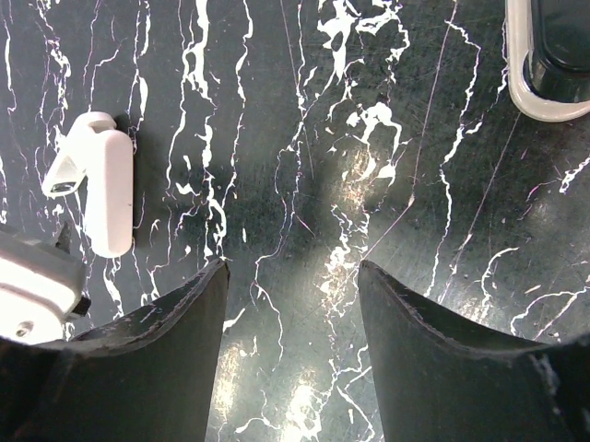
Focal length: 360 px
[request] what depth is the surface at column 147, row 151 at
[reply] 28.1 cm
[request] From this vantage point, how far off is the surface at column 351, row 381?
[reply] 23.3 cm
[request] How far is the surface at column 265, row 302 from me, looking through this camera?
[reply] 25.4 cm
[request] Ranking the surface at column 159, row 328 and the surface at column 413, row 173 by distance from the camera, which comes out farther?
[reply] the surface at column 413, row 173
